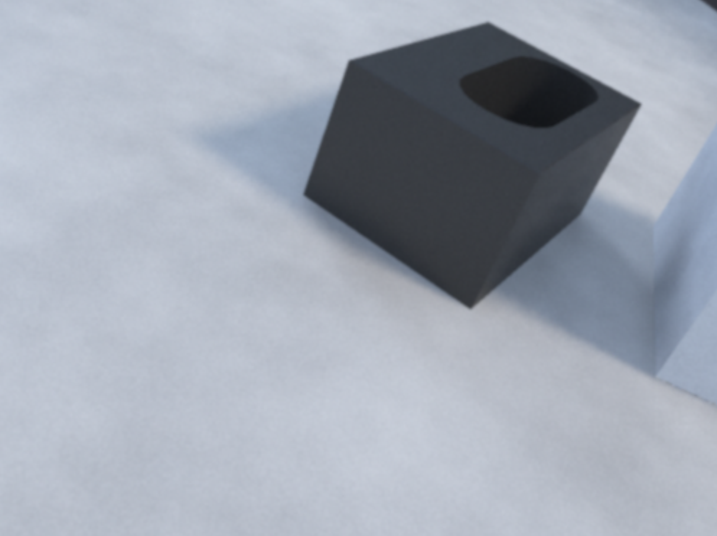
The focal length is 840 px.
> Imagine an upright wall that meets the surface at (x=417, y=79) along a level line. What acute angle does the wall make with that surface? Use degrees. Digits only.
90
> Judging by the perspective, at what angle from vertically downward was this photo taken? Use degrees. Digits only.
55
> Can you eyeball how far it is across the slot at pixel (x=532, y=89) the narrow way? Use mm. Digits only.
31
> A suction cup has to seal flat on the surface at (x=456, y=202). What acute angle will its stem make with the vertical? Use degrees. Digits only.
90
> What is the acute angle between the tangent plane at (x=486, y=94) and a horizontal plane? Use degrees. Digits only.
90
